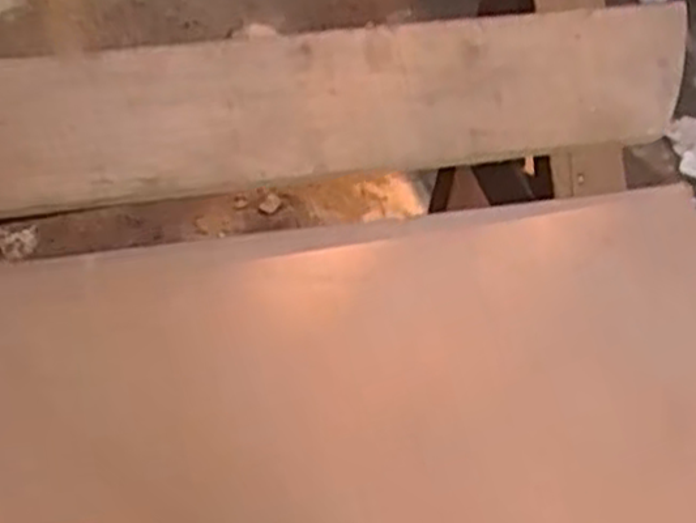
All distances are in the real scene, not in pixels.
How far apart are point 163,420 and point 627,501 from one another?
284mm

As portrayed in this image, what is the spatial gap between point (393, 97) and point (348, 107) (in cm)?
3.3

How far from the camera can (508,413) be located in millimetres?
579

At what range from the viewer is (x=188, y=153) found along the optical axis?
636mm

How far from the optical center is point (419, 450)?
0.560 m

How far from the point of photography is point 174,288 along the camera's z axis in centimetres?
59.3

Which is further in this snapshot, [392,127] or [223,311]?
[392,127]

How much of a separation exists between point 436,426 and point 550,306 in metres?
0.122

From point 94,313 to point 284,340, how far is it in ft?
0.400

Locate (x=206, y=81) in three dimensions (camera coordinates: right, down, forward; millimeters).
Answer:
(-97, -118, 638)

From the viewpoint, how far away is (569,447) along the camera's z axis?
1.859 feet

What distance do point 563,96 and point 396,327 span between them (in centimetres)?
22.0

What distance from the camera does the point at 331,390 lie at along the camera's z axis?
1.896 ft

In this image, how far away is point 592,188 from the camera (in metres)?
0.734

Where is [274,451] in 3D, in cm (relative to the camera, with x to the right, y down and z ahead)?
(-4.6, 12.0, 56.7)

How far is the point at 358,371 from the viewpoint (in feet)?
1.924

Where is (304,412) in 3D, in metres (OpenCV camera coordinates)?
(-0.028, 0.096, 0.572)

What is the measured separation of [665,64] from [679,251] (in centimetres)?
15.5

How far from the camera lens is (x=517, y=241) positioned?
665 mm

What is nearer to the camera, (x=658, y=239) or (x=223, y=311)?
(x=223, y=311)
